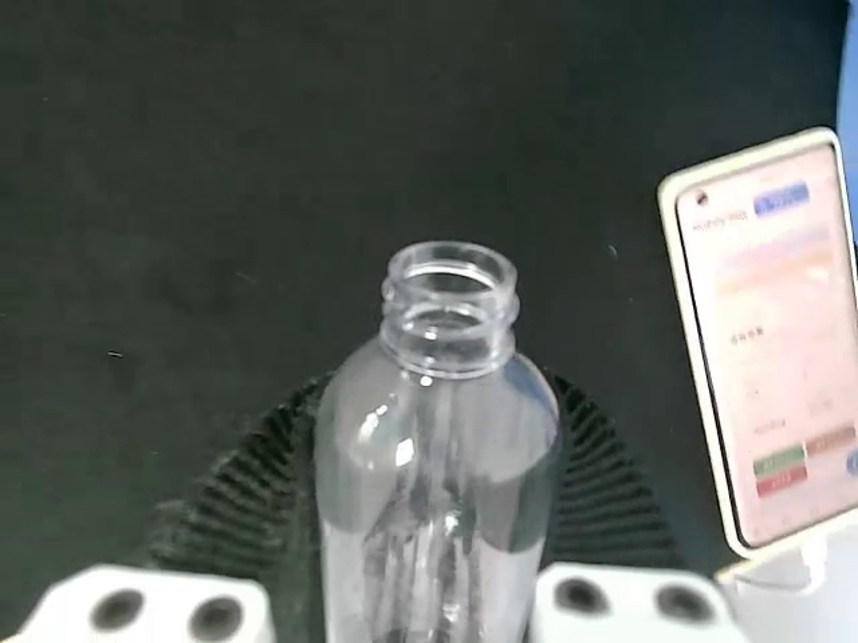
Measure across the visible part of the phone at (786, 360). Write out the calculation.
Physical size ≈ 16.1 cm
Edges: (744, 151), (820, 530)
Size in the image = √((820 − 744)² + (530 − 151)²) = 387 px
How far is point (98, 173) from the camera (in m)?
0.20
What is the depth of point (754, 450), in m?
0.24
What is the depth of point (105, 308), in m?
0.20
